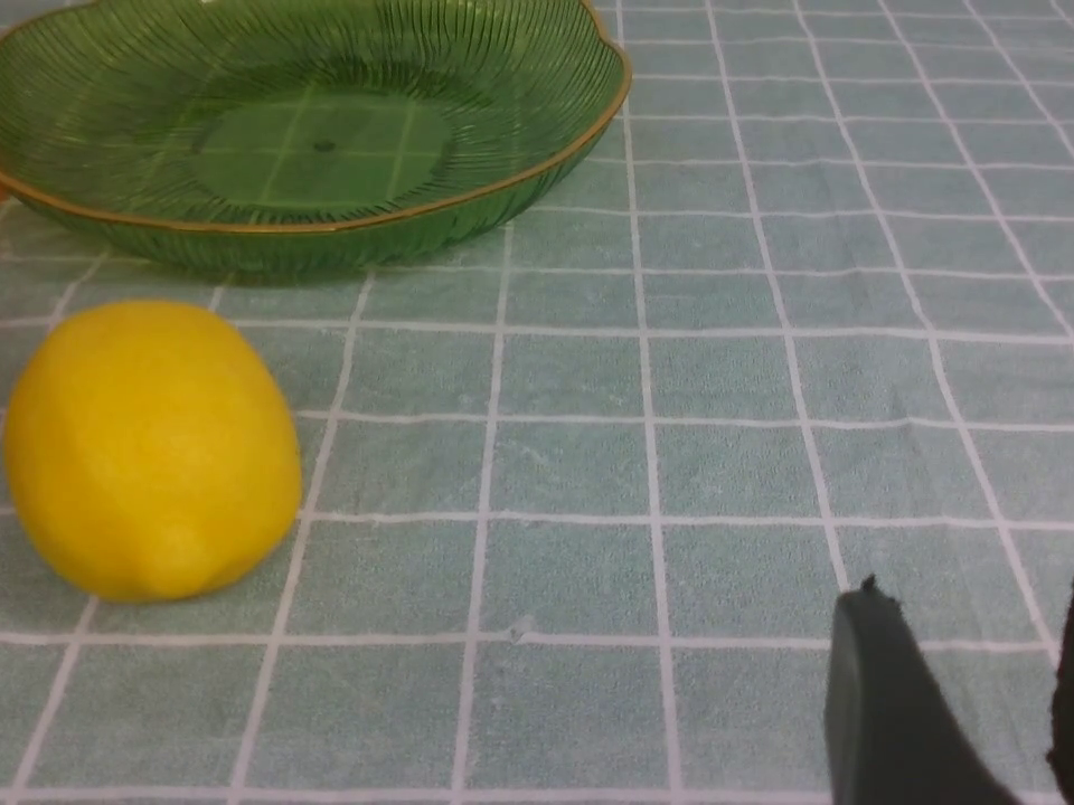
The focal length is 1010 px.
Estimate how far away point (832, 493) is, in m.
0.292
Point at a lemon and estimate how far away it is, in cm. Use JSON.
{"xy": [151, 446], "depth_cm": 23.1}
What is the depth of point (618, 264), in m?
0.375
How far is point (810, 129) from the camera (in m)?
0.457
